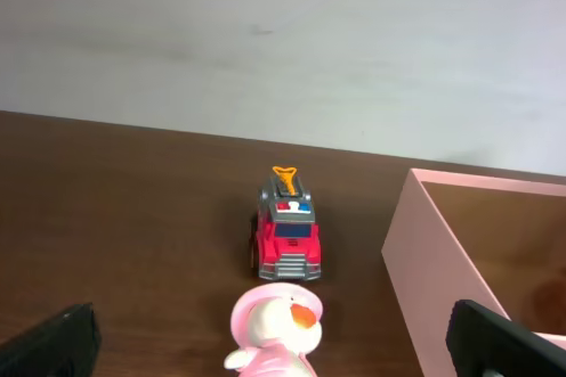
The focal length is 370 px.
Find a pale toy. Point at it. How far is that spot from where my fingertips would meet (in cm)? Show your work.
Where the fingertips would meet: pixel (271, 322), depth ≈ 9.5 cm
Pale toy: pixel (279, 309), depth ≈ 25.2 cm
Ahead = object depth − fingertip depth = 25.2 − 9.5 = 15.7 cm
Right of the fingertips ≈ 0.3 cm
Down from the fingertips ≈ 4.7 cm
Total distance = √(ahead² + right² + down²) = √(15.7² + 0.3² + 4.7²) = 16.4 cm
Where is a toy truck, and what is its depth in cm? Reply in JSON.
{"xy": [283, 229], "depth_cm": 31.4}
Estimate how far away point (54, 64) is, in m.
0.579
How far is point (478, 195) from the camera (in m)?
0.360
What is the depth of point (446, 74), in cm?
56.7
